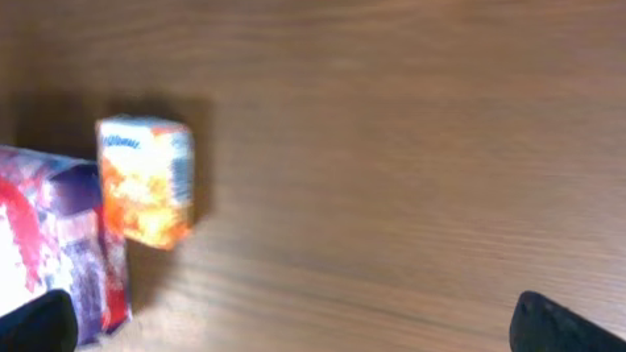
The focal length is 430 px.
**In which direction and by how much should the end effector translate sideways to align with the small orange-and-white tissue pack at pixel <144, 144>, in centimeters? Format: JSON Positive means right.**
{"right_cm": -8.5}

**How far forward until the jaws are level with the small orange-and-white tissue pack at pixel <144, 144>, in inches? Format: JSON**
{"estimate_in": 6.2}

